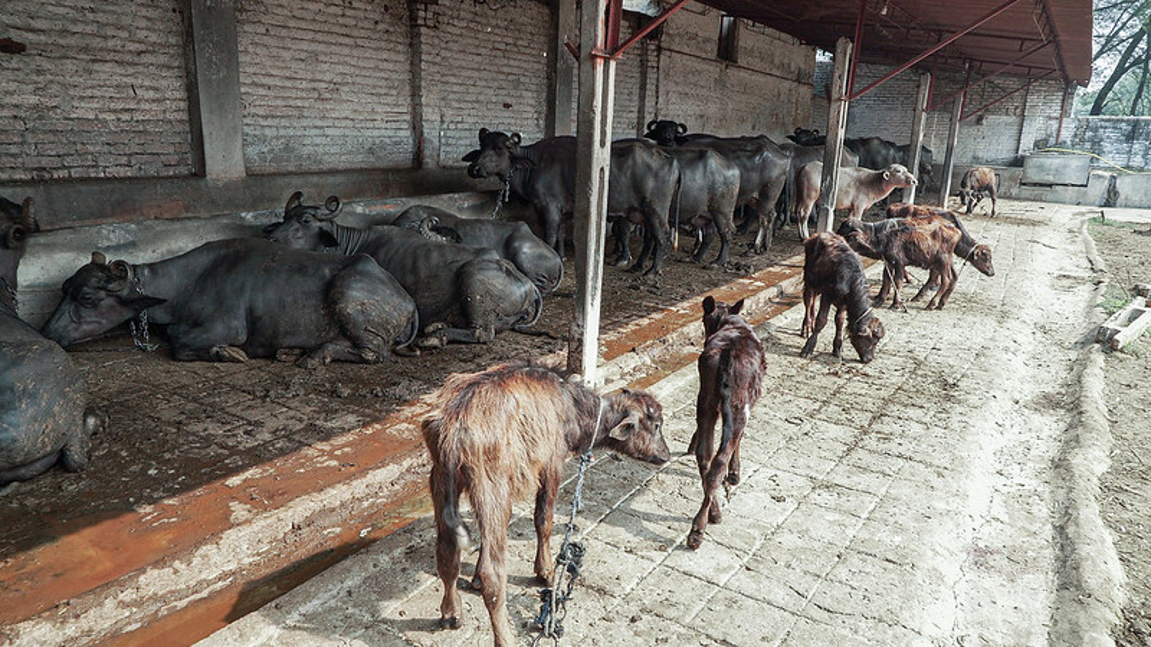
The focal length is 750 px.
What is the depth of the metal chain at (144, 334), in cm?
630.5
